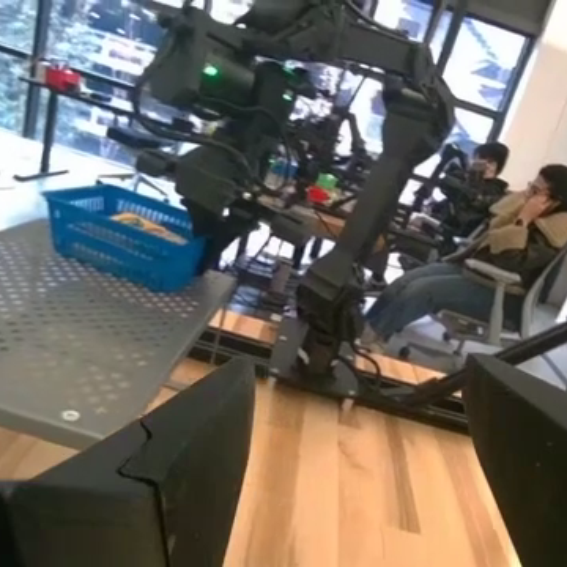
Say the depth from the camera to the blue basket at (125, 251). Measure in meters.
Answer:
0.483
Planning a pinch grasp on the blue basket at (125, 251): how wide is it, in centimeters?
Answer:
14.9
